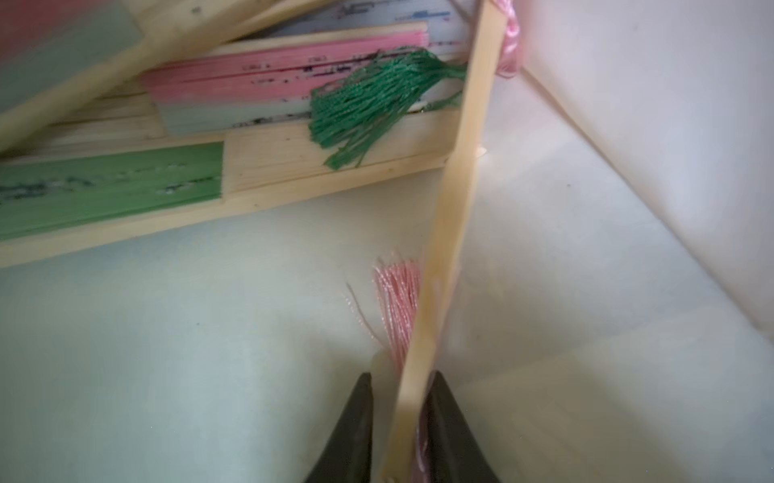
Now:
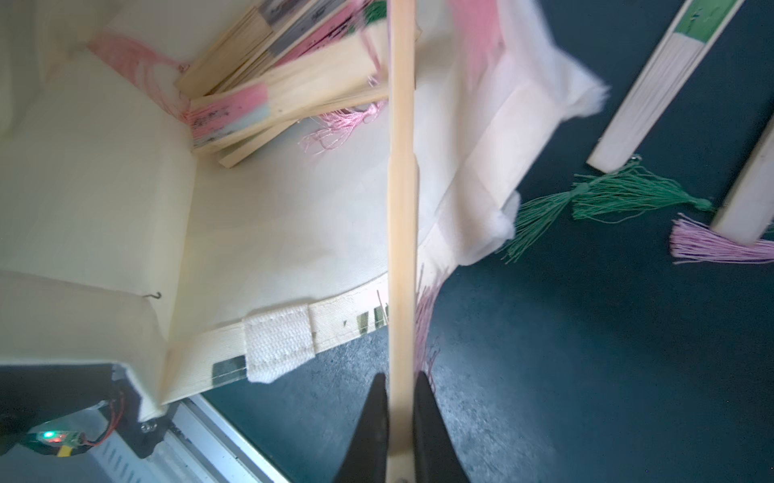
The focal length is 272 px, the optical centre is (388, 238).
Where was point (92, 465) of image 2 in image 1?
out of view
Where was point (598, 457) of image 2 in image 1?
out of view
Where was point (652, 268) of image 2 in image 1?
out of view
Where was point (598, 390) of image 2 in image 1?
out of view
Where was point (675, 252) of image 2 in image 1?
out of view
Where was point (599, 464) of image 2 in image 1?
out of view
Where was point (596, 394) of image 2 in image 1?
out of view
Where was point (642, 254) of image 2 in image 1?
out of view
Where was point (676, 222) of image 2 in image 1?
out of view
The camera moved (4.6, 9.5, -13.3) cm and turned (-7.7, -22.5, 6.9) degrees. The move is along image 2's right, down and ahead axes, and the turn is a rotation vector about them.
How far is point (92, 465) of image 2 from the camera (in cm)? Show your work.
In image 1: out of view, so can't triangulate
Depth ≈ 30.0 cm
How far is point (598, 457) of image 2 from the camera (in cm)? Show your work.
In image 1: out of view, so can't triangulate
Depth ≈ 18.6 cm
